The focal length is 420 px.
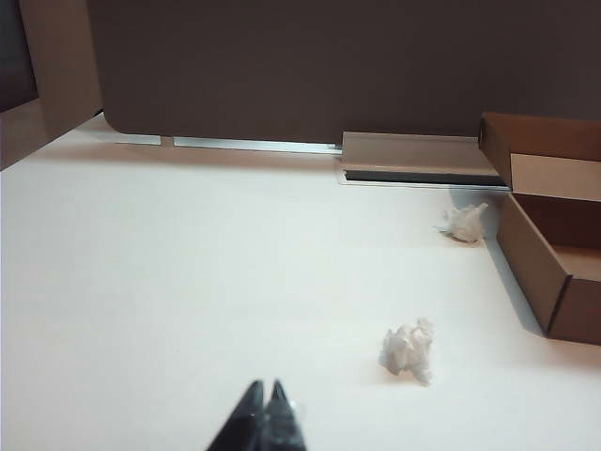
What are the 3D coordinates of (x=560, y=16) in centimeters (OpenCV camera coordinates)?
(40.0, -33.4, 67.8)

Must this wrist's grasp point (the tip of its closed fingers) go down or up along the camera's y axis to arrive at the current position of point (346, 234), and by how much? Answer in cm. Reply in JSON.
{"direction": "up", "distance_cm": 2.8}

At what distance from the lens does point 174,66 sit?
2.418ft

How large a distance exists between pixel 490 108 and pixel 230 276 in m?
0.58

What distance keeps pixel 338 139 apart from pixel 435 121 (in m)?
0.18

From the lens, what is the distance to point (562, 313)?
35.7 cm

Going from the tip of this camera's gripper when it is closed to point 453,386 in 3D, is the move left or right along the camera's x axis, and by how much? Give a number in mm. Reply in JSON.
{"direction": "right", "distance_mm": 115}

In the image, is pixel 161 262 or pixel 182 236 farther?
pixel 182 236

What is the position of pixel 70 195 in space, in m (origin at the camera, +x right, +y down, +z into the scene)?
(-0.322, -0.042, 0.581)

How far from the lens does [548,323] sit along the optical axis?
14.44 inches

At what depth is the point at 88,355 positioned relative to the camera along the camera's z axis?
12.78 inches

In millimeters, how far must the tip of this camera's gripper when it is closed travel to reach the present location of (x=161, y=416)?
221

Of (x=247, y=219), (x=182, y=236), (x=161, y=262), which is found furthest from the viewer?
(x=247, y=219)

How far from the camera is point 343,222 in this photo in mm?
554

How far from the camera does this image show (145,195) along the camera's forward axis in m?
0.59

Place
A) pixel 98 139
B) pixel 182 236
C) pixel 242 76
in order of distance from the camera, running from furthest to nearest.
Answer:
1. pixel 98 139
2. pixel 242 76
3. pixel 182 236

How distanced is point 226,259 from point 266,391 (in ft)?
0.60

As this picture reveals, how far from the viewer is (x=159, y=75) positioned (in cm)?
74.5

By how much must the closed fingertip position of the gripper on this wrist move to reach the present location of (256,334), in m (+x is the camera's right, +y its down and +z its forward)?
(-0.034, 0.052, 0.259)

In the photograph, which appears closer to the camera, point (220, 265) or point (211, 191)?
point (220, 265)

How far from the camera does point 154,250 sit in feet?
1.53

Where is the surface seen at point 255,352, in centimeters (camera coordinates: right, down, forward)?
(-4.1, 9.9, 33.6)

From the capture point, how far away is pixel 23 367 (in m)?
0.31

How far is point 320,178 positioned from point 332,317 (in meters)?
0.36

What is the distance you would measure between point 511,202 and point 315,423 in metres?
0.34

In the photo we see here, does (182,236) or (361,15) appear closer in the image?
(182,236)

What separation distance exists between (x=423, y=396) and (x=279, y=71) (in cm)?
59.6
